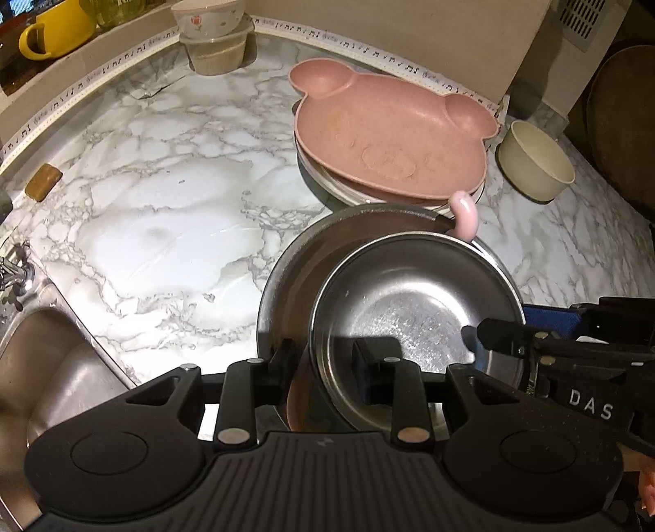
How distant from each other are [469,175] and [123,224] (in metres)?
0.350

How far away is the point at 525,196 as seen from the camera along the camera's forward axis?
0.338 metres

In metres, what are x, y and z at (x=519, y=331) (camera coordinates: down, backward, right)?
(0.031, -0.135, 0.102)

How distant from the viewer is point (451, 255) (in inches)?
6.70

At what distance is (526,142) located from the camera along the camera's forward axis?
349 mm

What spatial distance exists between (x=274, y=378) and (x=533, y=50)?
2.111ft

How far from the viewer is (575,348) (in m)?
0.092

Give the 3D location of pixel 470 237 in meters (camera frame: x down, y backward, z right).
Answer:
(-0.022, -0.176, 0.092)

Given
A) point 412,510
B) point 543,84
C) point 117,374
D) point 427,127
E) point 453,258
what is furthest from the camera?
point 543,84

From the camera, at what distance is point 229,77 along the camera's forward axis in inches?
14.94

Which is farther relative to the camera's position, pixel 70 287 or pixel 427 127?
pixel 427 127

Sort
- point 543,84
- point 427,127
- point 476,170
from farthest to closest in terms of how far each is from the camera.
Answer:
1. point 543,84
2. point 427,127
3. point 476,170

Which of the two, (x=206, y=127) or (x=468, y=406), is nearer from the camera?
(x=468, y=406)

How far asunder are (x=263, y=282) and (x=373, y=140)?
186 mm

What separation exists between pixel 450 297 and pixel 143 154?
13.69 inches

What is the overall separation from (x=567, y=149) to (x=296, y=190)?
22.57 inches

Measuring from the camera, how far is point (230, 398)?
0.075m

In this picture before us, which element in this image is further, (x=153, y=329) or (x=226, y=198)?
(x=226, y=198)

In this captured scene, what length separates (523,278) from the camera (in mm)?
279

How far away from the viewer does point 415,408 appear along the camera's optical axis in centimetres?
7.0

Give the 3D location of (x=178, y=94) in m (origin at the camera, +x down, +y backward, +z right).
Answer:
(-0.259, -0.353, -0.212)

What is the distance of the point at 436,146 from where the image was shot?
301 millimetres

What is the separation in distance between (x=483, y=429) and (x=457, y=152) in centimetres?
30.9
